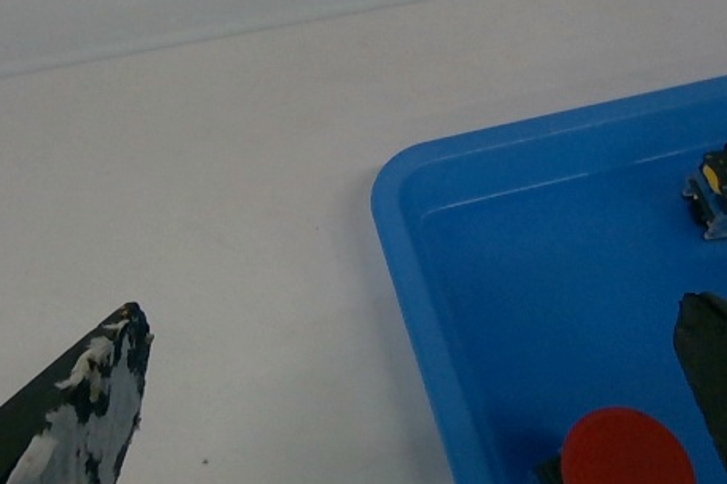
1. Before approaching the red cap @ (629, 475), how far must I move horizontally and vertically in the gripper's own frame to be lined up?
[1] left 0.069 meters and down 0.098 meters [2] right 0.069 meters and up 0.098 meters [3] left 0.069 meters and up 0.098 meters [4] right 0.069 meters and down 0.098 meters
4
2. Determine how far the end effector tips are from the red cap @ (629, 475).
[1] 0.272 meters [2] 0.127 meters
2
